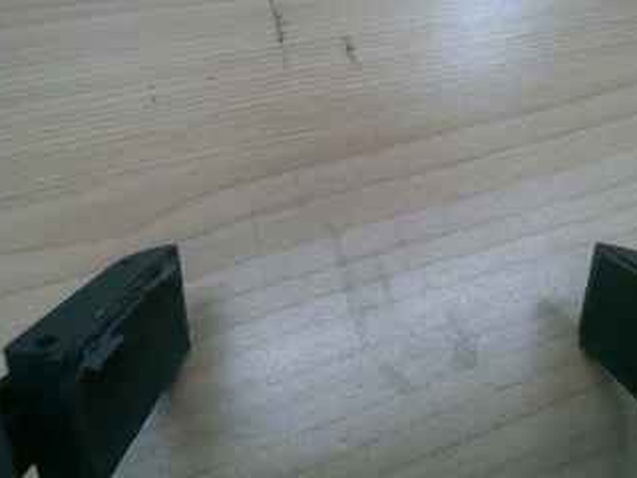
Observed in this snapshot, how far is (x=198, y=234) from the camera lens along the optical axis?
0.394 feet

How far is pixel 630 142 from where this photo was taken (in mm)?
128

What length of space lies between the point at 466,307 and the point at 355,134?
6.1 cm

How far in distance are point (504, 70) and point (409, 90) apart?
0.112 feet

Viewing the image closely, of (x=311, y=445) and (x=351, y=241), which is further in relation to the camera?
(x=351, y=241)

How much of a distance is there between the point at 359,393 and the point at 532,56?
0.413 ft

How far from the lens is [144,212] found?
4.87 inches

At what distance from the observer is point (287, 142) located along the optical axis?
13.2 cm

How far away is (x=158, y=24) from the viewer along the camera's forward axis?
158 mm

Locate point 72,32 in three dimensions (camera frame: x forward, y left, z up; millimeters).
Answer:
(158, 88, 74)

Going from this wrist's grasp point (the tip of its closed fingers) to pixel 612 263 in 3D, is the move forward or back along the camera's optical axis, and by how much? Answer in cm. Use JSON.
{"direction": "back", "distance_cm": 3.3}

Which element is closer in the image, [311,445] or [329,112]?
[311,445]

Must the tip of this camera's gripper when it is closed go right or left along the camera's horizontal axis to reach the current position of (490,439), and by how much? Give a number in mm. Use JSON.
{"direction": "right", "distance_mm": 24}

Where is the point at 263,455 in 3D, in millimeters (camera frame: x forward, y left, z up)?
(97, 12, -48)

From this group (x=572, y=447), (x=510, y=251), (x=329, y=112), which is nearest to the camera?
(x=572, y=447)

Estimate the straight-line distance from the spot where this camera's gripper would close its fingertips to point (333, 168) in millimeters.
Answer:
34

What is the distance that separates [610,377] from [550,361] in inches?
0.50

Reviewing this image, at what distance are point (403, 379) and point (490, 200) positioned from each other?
0.057 m

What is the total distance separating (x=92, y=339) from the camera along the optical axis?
6.3cm

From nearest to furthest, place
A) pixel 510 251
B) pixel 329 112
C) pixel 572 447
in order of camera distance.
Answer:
pixel 572 447 → pixel 510 251 → pixel 329 112

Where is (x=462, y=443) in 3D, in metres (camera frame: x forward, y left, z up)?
(0.096, -0.033, -0.046)

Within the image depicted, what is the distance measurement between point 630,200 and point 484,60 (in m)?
0.065

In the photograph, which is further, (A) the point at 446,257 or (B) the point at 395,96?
(B) the point at 395,96

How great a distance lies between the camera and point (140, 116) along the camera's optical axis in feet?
0.455

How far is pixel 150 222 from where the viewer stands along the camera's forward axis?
4.81 inches

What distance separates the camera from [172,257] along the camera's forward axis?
8.6 centimetres

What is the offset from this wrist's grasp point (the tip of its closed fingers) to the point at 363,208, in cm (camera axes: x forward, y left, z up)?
(0.9, 0.2, 1.6)
